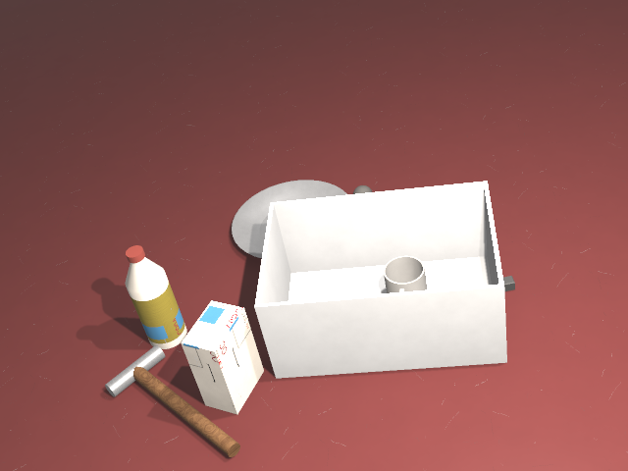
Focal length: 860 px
depth at the spot at pixel (325, 291): 1.6 m
depth at the bottle at (154, 300): 1.5 m
depth at the box at (223, 356): 1.3 m
depth at the hammer at (171, 399): 1.4 m
depth at the spot at pixel (260, 417): 1.4 m
depth at the spot at pixel (401, 296): 1.3 m
the bottle at (154, 300) to the spot at pixel (78, 297) straight line: 0.3 m
